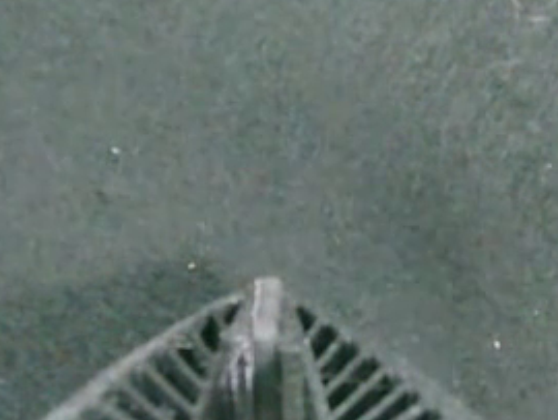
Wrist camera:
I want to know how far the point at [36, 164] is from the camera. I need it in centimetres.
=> roughly 14.7 centimetres
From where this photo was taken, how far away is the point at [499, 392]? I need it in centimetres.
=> roughly 13.1 centimetres
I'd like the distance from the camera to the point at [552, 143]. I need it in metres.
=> roughly 0.134 metres
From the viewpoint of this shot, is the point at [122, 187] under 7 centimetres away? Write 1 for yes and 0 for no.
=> 0
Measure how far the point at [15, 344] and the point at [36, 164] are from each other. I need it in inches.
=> roughly 1.1 inches
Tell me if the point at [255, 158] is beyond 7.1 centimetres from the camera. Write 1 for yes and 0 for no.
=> 1
